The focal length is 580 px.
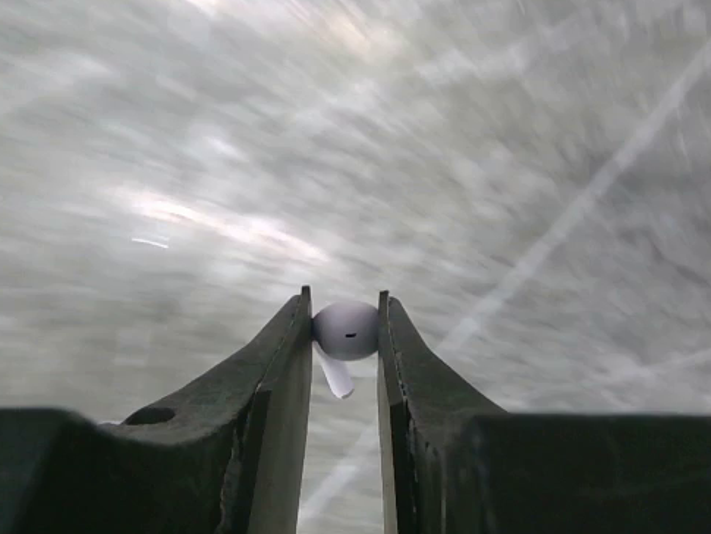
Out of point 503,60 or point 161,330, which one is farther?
point 161,330

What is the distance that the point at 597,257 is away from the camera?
237 millimetres

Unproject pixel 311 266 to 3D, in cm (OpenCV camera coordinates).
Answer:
(-2.0, -0.1, 26.3)

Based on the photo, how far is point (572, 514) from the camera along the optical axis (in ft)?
0.101

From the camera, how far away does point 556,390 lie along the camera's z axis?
25.6 cm

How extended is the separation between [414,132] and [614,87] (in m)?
0.080

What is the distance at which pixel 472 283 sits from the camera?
251mm

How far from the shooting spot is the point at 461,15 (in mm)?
223

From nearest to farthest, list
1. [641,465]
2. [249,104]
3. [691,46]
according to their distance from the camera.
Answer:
1. [641,465]
2. [691,46]
3. [249,104]

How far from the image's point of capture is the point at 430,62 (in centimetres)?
23.0

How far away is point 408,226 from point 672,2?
132 mm

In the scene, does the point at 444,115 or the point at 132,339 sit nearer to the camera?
the point at 444,115

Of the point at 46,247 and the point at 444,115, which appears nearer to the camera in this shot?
the point at 444,115

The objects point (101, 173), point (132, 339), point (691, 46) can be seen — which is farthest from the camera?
point (132, 339)

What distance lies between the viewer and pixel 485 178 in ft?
0.780

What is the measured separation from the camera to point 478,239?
0.245 metres

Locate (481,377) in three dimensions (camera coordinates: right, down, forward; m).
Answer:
(0.057, 0.050, 0.261)

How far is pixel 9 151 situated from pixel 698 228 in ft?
1.021

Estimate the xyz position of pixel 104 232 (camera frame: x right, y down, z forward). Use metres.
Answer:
(-0.121, -0.017, 0.278)

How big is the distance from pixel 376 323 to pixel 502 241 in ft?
0.433

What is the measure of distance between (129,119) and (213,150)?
0.042 m

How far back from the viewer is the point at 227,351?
11.12 inches

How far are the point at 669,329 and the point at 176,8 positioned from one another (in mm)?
250
